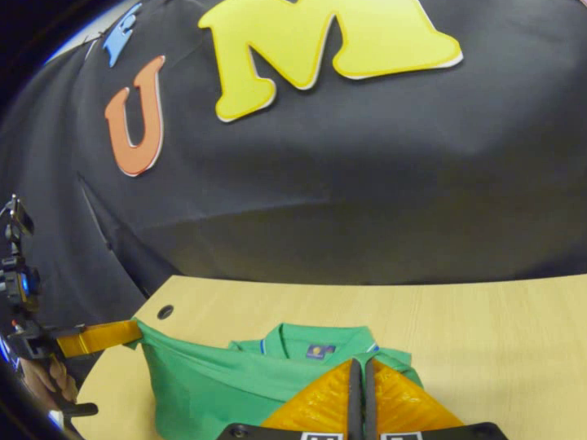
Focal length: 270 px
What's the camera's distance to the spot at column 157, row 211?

It's roughly 56.1 cm from the lens.

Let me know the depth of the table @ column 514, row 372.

The depth is 16.5 cm.

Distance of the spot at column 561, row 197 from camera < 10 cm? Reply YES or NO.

NO

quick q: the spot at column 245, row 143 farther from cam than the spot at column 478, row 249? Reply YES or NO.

YES

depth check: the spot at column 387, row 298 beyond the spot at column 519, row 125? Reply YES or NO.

YES

